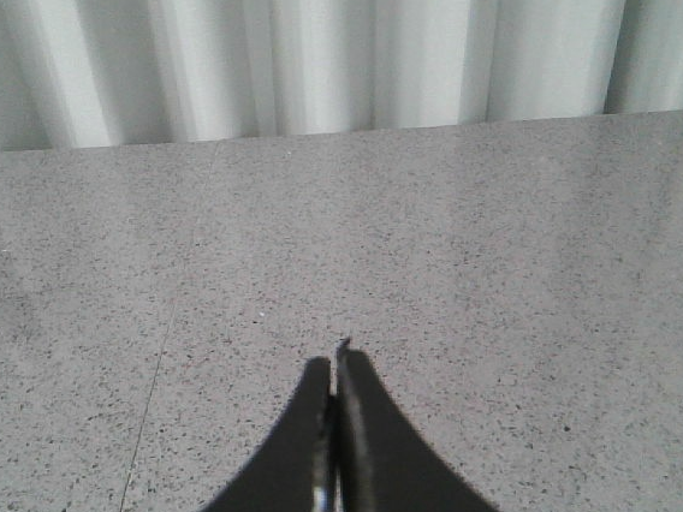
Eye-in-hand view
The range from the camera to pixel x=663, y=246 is 18.5 inches.
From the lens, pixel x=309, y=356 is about 15.0 inches away.
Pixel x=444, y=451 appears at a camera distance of 12.7 inches.
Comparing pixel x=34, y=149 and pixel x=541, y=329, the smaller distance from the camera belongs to pixel x=541, y=329.
